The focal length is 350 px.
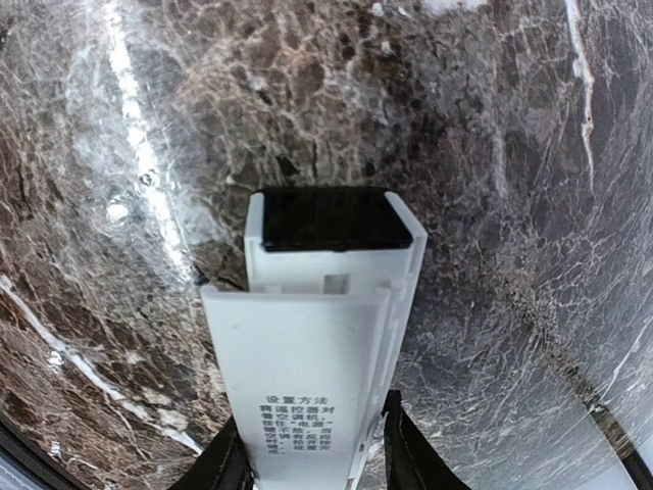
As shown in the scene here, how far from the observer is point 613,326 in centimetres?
12.1

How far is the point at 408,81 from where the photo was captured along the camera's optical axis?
0.207ft

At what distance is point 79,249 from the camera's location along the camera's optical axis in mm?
72

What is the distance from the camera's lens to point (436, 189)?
0.250ft

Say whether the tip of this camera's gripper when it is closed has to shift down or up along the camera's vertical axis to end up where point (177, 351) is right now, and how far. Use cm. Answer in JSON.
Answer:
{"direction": "up", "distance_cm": 2.2}

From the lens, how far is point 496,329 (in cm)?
10.4

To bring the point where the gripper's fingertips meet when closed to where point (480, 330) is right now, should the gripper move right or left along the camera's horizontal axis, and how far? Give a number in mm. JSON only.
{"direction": "right", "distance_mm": 52}

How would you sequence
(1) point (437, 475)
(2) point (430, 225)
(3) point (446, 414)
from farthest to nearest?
(3) point (446, 414), (2) point (430, 225), (1) point (437, 475)

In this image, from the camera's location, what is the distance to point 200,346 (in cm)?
9.1

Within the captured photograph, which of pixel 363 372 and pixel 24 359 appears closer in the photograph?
pixel 363 372

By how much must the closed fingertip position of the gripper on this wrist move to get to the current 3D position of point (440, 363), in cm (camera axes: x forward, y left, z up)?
(1.5, -4.1, 1.2)

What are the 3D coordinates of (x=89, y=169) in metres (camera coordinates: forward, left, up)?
(0.063, 0.049, 0.016)

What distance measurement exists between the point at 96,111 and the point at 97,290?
1.80 inches

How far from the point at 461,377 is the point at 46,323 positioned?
0.141m

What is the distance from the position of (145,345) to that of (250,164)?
0.061 metres

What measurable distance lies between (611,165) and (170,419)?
0.556 ft

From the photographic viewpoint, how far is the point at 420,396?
0.383ft

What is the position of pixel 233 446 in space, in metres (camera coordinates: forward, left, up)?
(0.072, 0.020, -0.048)

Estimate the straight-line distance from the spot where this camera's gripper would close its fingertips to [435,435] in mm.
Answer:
76

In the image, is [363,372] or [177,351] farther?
[177,351]

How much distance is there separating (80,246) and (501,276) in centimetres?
11.4

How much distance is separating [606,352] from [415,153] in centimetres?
16.1

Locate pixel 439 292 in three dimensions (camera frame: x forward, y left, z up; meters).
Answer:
(0.092, -0.034, -0.013)

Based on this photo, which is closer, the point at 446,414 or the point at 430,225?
the point at 430,225

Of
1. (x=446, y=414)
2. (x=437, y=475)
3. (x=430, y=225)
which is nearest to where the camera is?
(x=437, y=475)

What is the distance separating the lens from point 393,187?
0.245ft

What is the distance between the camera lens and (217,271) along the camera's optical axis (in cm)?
8.0
